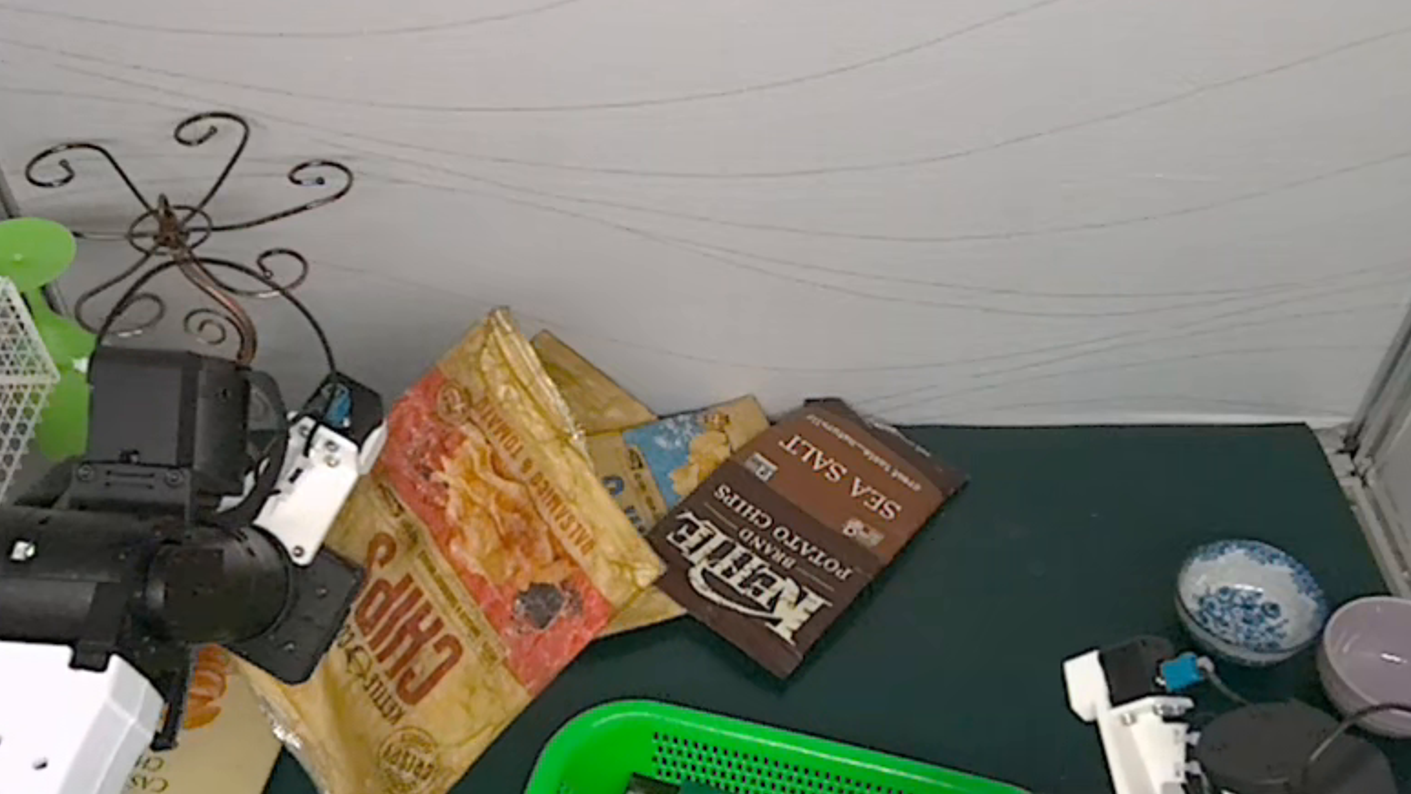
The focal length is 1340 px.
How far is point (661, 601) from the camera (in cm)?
110.1
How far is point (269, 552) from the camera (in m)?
0.638
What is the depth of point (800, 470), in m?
1.189
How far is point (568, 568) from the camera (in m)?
0.915
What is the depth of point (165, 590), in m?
0.493
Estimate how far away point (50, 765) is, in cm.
45.1
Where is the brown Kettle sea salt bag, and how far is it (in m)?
(785, 535), 1.139 m
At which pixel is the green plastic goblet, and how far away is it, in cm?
(24, 254), 88.2 cm
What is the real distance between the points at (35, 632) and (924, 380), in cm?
91.1
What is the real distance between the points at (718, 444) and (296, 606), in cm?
60.2
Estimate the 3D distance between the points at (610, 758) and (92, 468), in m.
0.470
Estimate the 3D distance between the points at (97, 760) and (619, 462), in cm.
76.8
